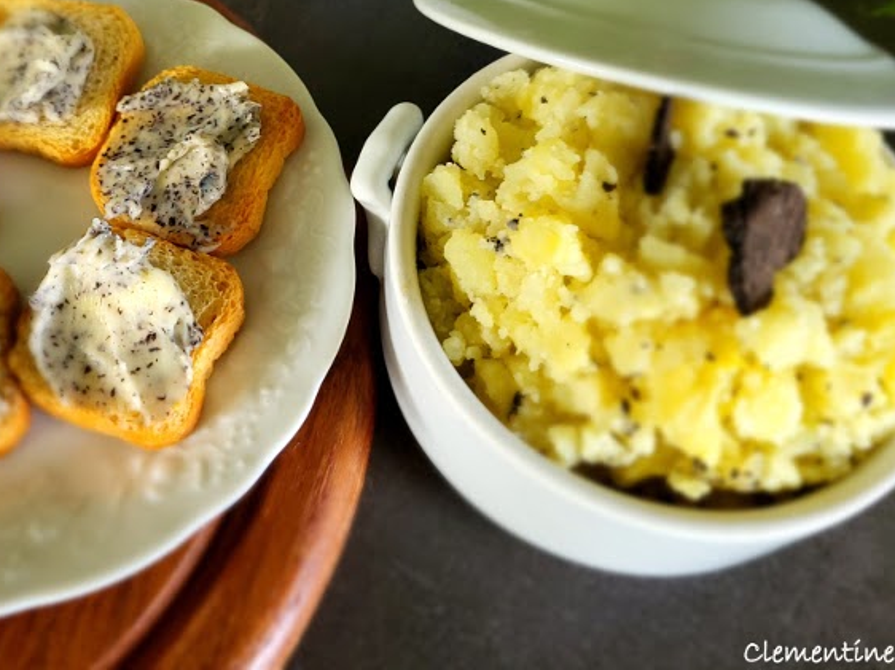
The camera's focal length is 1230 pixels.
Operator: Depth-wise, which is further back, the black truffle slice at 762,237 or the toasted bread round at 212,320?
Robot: That would be the toasted bread round.
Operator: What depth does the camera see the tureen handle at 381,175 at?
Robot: The tureen handle at 381,175 sits about 12.7 inches away.
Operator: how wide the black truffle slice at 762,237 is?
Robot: Close to 0.7 inches.
